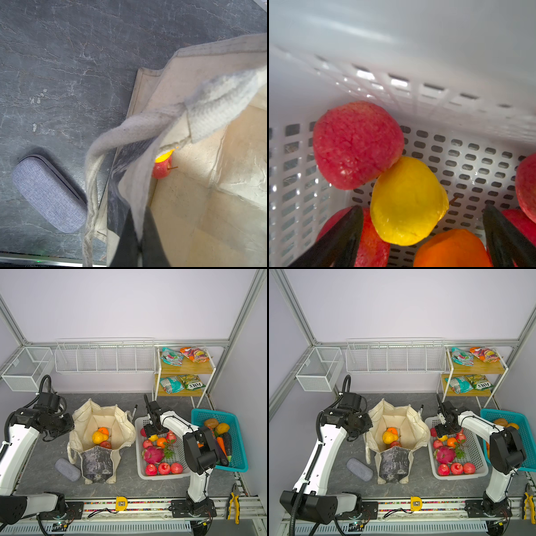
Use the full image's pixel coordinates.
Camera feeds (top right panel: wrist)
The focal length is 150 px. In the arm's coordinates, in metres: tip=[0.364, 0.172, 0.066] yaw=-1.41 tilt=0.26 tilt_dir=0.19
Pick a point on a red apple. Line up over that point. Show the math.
Red apple: pixel (357, 145)
Spot straight below the gripper: (421, 214)
Gap right in the image: about -0.034 m
Gap up in the image: about 0.043 m
Image right, in the arm's axes = (cos(yaw), sin(yaw)) = (cos(-1.41), sin(-1.41)) = (0.160, -0.987)
Image up, in the arm's axes = (-sin(yaw), cos(yaw)) = (0.987, 0.160)
Move = gap right * image right + gap up * image up = -0.034 * (0.160, -0.987) + 0.043 * (0.987, 0.160) = (0.037, 0.040) m
Goal = tip + move = (0.364, 0.172) + (0.037, 0.040) = (0.401, 0.212) m
Length of the move = sqrt(0.037^2 + 0.040^2) = 0.054 m
Lined up before the move (within 0.02 m)? 0.054 >= 0.02, so no
